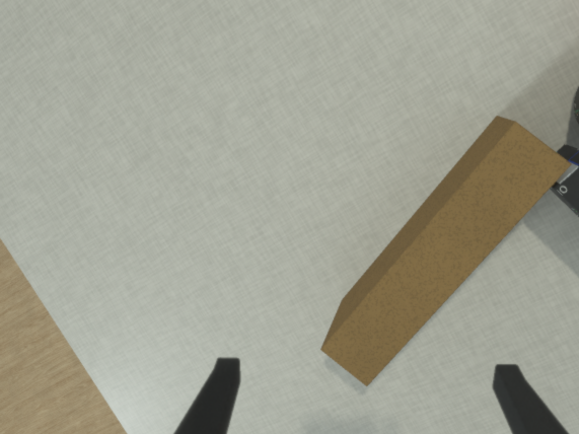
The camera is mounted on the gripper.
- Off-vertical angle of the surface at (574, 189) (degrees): 90
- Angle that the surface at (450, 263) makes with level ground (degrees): 0
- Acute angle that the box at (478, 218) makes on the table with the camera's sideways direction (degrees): 54
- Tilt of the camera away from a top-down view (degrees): 20
